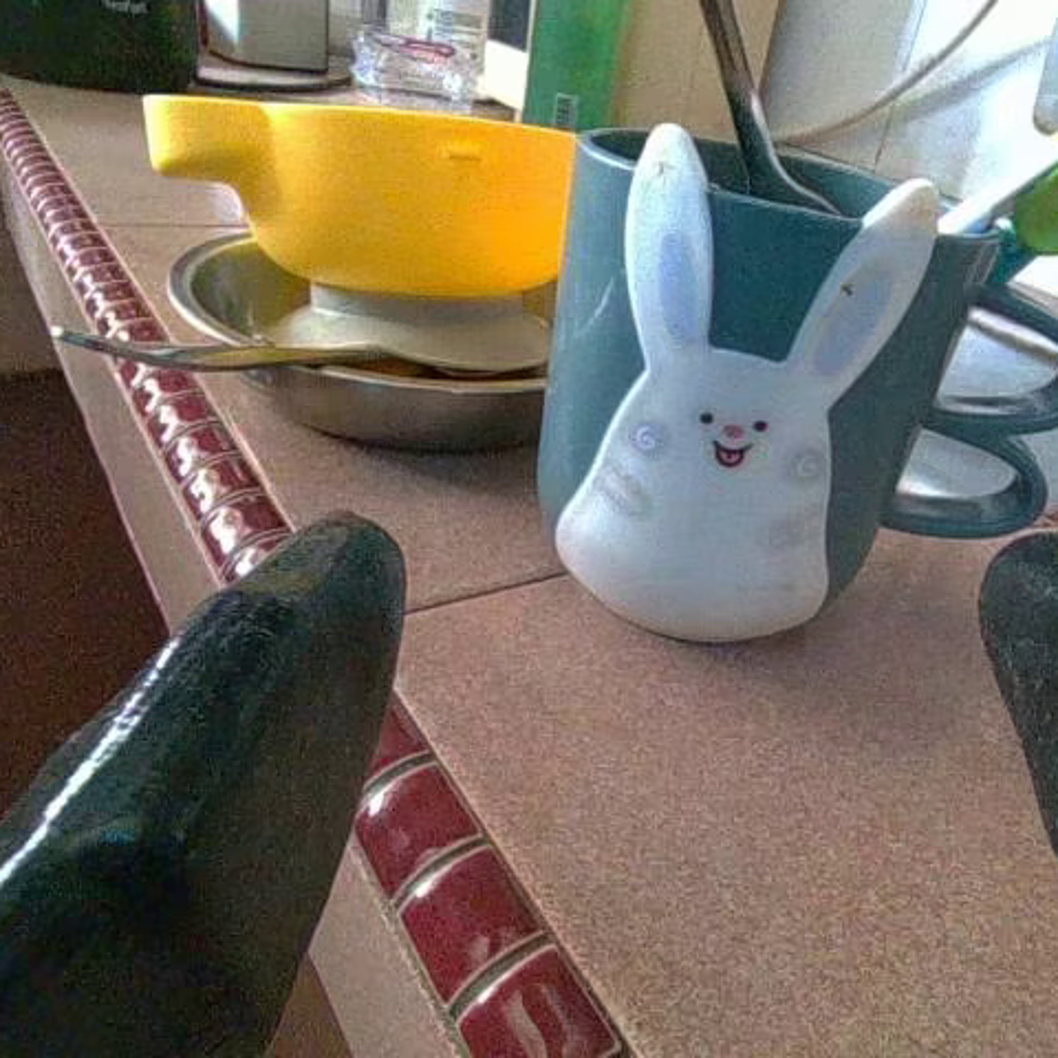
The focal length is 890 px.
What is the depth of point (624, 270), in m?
0.149
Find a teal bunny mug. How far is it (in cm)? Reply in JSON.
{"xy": [752, 347], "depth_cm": 14.8}
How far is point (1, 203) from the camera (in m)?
0.562
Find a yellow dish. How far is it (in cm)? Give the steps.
Location: (380, 199)
Endpoints: (342, 288), (360, 106)
Size in the image = sqrt((360 - 342)^2 + (288 - 106)^2) = 183 px
Real size: about 4.9 cm
Distance from the camera = focal length * real size / size in the image = 890 * 4.9 / 183 = 23.8 cm
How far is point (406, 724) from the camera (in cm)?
16.1
